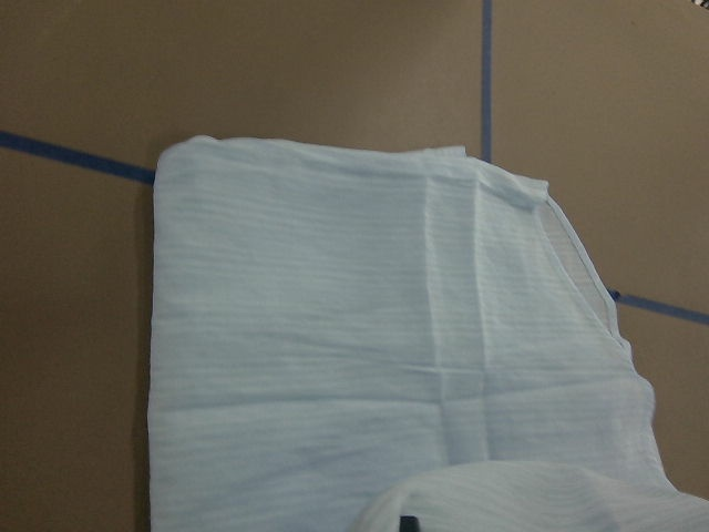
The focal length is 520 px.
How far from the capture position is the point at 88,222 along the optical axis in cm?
28.8

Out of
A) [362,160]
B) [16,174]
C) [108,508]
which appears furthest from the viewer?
[362,160]

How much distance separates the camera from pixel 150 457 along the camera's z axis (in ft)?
0.851

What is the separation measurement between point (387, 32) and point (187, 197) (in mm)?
240

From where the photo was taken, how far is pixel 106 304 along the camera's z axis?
278 millimetres

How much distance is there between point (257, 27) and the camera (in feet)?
1.217

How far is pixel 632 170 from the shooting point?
47.2cm

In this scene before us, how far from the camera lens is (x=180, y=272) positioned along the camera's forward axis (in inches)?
11.33

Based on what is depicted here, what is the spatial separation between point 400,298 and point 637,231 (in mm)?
250

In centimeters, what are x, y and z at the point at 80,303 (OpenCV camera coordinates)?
(-14.6, 1.8, 27.4)

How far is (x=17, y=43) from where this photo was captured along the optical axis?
0.304 meters

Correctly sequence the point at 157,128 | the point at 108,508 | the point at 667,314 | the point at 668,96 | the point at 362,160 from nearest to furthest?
the point at 108,508
the point at 157,128
the point at 362,160
the point at 667,314
the point at 668,96

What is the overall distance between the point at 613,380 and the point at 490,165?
0.183m

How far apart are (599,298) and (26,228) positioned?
0.392 meters

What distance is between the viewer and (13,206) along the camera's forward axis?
27.8cm

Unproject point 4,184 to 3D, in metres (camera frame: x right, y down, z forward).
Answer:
(-0.191, -0.046, 0.280)

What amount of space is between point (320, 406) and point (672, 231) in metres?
0.365

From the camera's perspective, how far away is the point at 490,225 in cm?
38.3

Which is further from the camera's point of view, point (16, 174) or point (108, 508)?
point (16, 174)

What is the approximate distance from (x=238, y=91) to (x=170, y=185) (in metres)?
0.090

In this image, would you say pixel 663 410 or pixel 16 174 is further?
pixel 663 410

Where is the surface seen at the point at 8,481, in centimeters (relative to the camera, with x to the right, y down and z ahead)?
(-16.4, 10.1, 24.2)

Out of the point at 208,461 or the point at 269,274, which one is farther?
the point at 269,274
